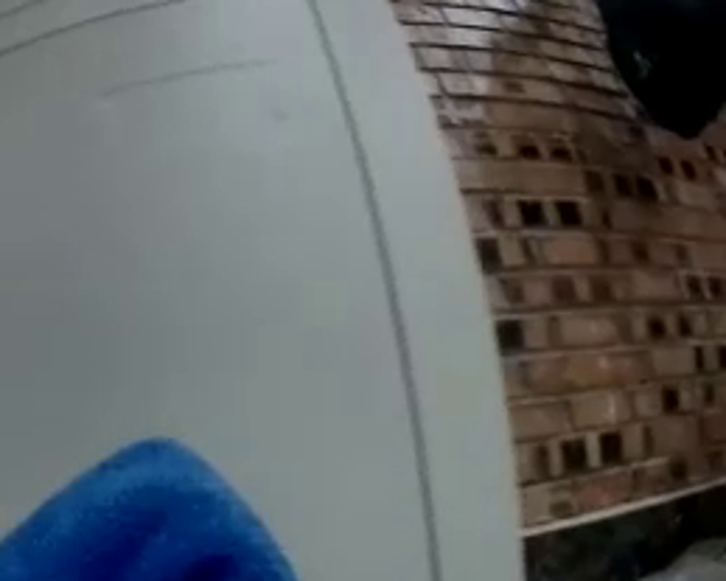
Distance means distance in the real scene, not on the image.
The distance separating pixel <318, 127> and pixel <517, 147> is roughly 67.3cm.
From the viewpoint of this photo, pixel <169, 405> is 11.2cm away.
In terms of distance to the camera, between pixel <368, 568> and pixel <517, 147> the larger belongs to pixel <517, 147>.
Looking through the camera, pixel <360, 144> is about 15.2cm away.
In this photo, of pixel <486, 217> and pixel <318, 127>, the one closer to the camera is pixel <318, 127>.
Relative to the camera, pixel <334, 498> sits at a depth of 11.2cm.
In the real scene, pixel <360, 144> and pixel <334, 498> are separated by 11.5cm, point to point.
The distance separating pixel <169, 405> and pixel <486, 217> is roughly 63.3cm.
